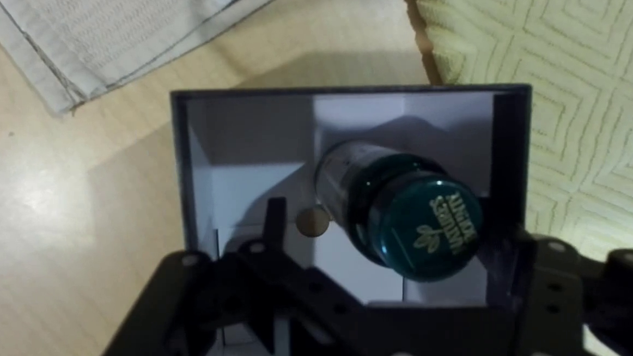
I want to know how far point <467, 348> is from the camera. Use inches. 3.3 in
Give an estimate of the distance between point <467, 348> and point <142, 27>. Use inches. 8.1 in
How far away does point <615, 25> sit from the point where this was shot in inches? 10.0 in
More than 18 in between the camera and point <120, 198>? No
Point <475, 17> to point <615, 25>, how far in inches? 3.7 in
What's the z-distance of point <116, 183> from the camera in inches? 8.8 in
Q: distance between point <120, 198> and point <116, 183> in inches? 0.4 in
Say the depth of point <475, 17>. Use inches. 9.2 in
